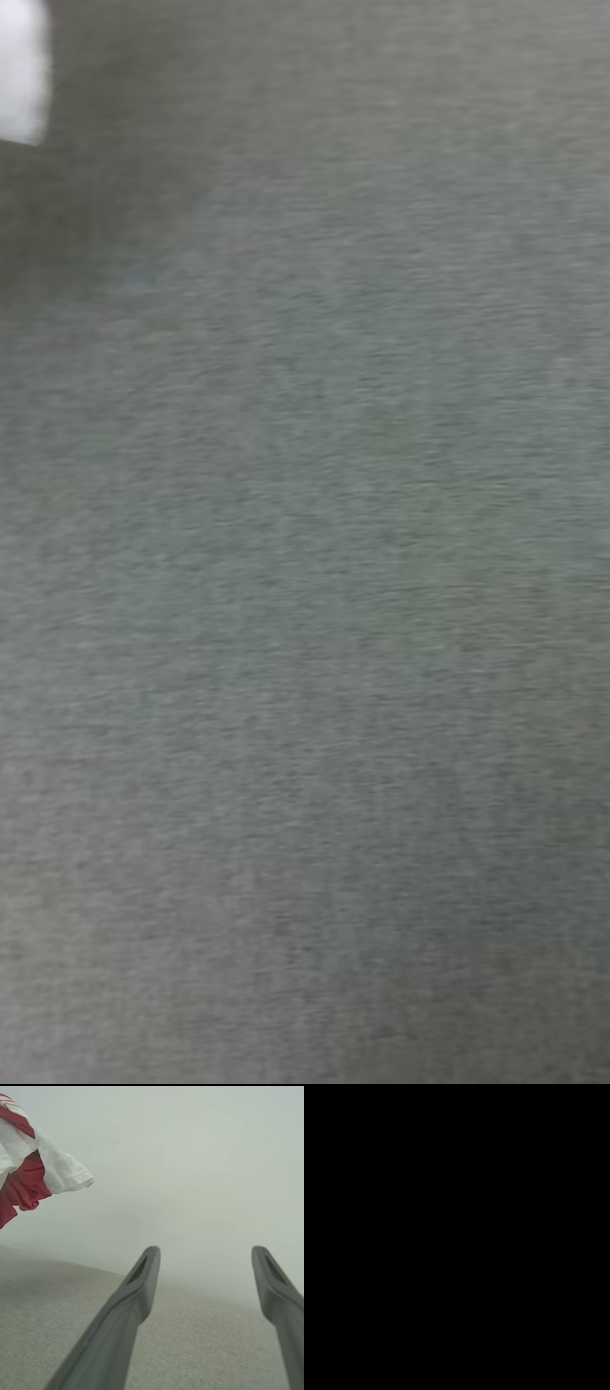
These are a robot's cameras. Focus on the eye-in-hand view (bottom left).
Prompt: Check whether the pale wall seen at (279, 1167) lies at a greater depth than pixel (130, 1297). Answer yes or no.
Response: yes

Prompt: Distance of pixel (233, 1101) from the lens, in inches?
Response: 18.0 in

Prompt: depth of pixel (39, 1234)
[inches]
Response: 31.0 in

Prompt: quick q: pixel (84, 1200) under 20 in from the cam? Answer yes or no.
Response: no

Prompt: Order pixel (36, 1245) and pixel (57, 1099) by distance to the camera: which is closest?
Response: pixel (57, 1099)

